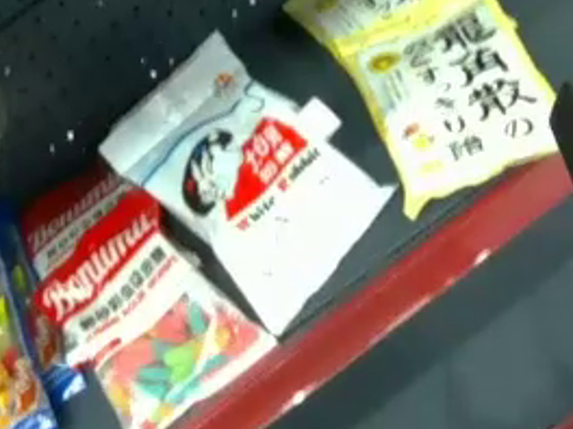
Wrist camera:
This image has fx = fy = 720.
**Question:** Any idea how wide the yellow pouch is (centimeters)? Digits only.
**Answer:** 12.4

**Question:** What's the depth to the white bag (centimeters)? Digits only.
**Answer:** 55.7

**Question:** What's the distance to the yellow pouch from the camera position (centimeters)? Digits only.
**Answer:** 56.7

